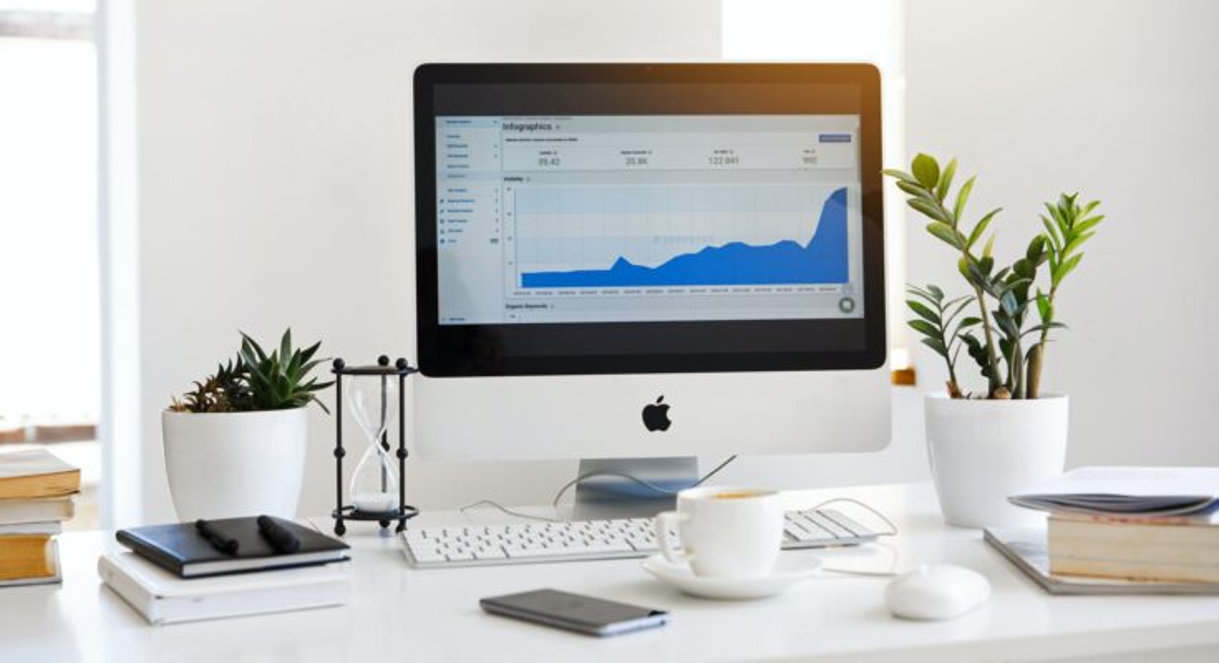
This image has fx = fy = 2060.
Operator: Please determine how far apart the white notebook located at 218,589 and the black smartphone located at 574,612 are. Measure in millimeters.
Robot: About 282 mm.
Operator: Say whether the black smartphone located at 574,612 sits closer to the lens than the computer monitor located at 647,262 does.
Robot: yes
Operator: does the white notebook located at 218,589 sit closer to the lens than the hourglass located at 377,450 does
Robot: yes
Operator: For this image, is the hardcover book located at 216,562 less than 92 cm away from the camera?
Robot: no
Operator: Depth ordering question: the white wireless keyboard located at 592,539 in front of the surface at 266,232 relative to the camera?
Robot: yes
